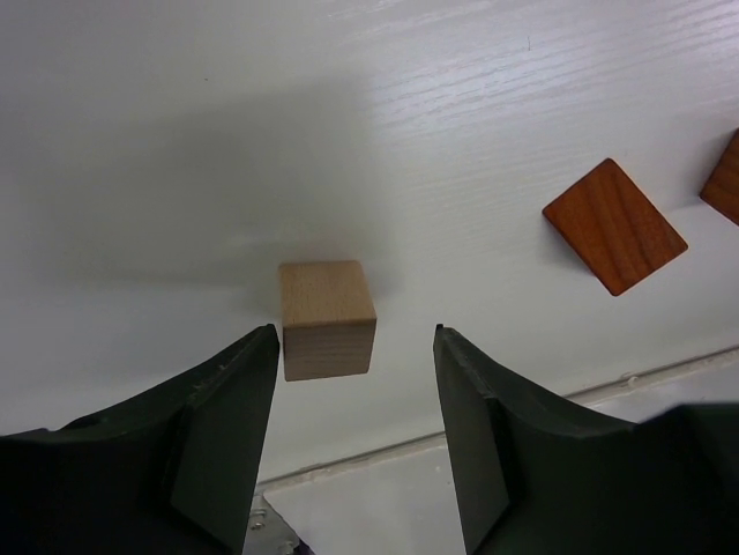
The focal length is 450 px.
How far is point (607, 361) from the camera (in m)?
0.254
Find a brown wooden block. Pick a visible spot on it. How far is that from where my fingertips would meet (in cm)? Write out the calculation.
Where the fingertips would meet: pixel (353, 334), depth ~ 14.9 cm
Brown wooden block: pixel (614, 227), depth ~ 16.1 cm
Forward = object depth - fingertip depth = 16.1 - 14.9 = 1.2 cm
Right of the fingertips ~ 9.3 cm
Down from the fingertips ~ -3.7 cm
Straight-line distance = sqrt(forward**2 + right**2 + down**2) = sqrt(1.2**2 + 9.3**2 + (-3.7)**2) = 10.1 cm
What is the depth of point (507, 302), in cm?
20.0
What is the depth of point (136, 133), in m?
0.119
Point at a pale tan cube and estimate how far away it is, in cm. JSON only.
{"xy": [329, 318], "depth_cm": 13.5}
